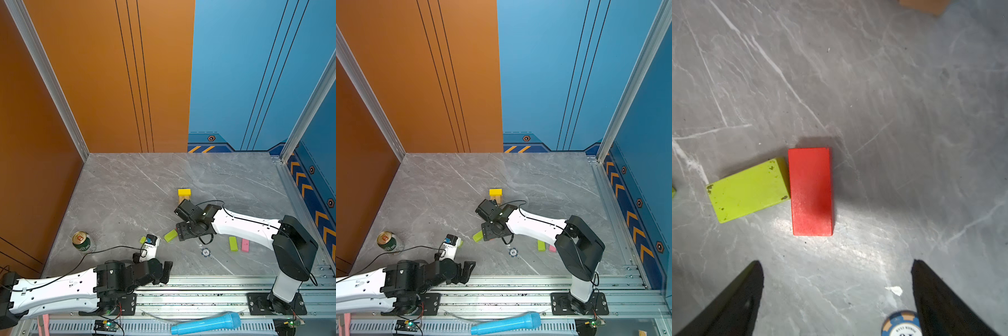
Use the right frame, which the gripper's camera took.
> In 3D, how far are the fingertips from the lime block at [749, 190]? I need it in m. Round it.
0.08
